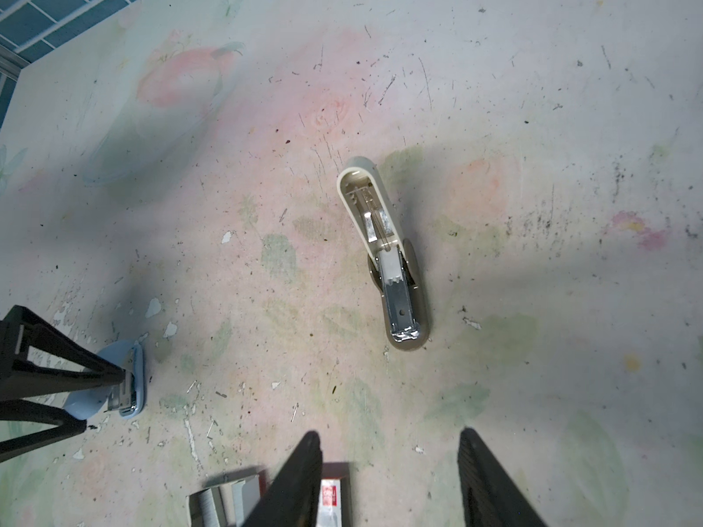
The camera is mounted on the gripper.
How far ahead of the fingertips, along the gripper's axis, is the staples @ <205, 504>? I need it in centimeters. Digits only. 6.1
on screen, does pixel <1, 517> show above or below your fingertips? below
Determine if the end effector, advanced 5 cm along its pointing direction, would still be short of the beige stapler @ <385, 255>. yep
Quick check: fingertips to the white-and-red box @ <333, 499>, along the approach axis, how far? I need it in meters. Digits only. 0.041
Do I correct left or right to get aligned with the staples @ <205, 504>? left
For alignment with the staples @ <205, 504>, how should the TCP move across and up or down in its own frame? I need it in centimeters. left: 12.9, down: 14.6
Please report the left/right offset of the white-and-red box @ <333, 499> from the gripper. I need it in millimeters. left: 30
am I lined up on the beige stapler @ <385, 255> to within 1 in yep
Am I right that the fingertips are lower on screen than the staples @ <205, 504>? nope
